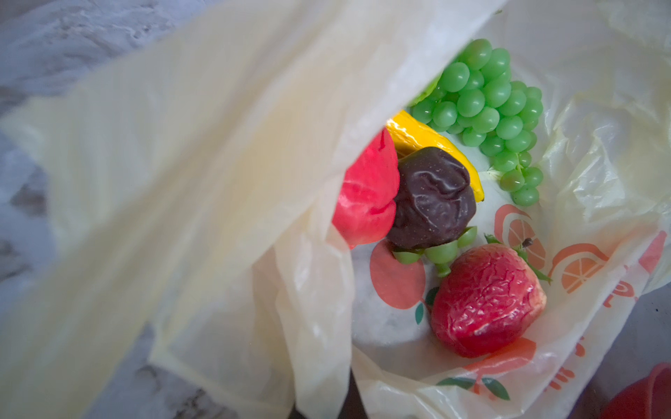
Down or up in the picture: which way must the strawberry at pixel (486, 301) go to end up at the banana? up
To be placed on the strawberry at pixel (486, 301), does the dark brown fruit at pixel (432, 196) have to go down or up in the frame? down
